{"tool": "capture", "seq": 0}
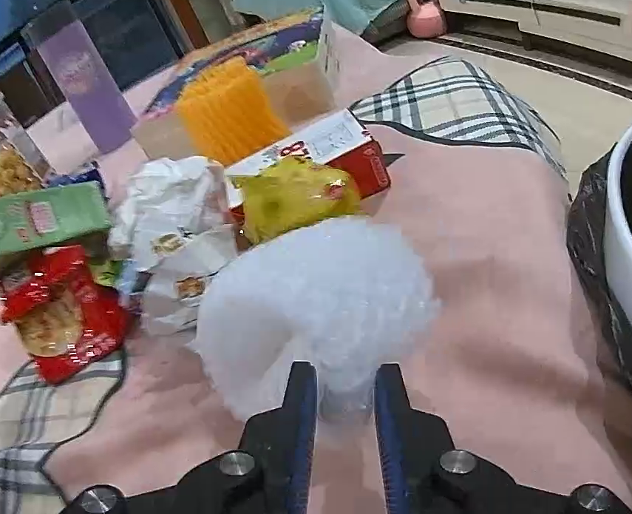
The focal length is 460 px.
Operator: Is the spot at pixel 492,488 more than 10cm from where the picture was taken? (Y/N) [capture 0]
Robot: N
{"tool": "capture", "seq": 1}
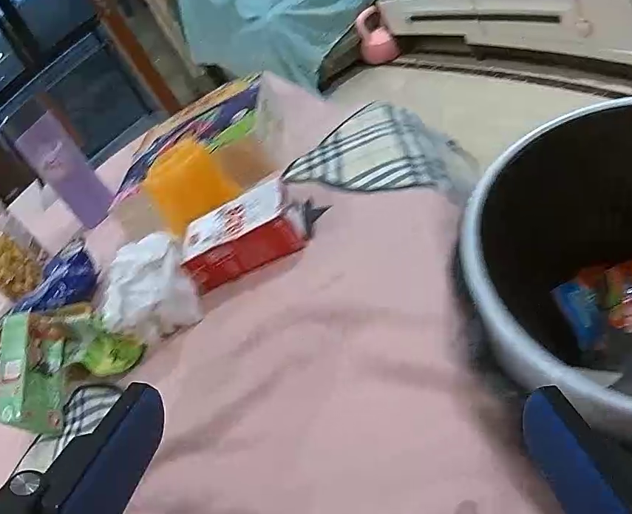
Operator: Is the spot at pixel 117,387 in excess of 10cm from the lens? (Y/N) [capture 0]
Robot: Y
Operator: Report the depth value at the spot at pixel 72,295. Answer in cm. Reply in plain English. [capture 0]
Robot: About 22.1cm.
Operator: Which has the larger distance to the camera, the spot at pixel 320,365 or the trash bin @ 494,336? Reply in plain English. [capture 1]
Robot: The spot at pixel 320,365 is the more distant one.
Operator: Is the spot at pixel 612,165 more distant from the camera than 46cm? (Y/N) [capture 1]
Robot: N
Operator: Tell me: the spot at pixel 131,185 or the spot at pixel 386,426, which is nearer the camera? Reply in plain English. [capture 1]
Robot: It's the spot at pixel 386,426.
